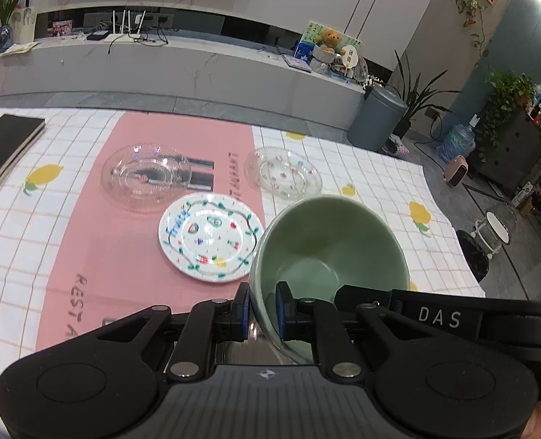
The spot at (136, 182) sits 397mm from the camera.
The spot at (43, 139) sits 391mm from the camera.
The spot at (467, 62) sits 1594mm from the camera.
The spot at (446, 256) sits 541mm from the camera.
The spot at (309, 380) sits 56mm from the camera.
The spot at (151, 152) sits 443mm from the camera.
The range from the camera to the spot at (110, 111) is 508mm.
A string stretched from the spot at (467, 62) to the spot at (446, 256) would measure 2158mm.
